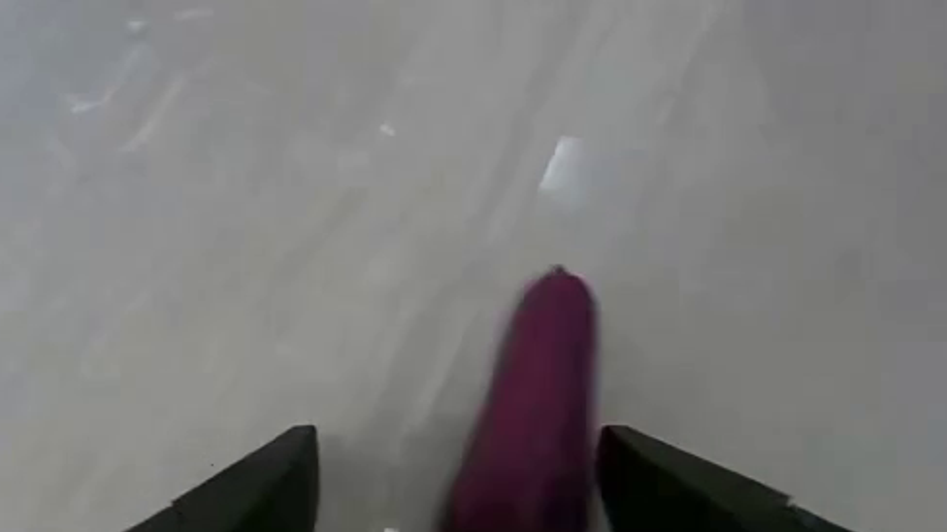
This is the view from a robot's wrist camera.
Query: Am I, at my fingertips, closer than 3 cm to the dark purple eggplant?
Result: yes
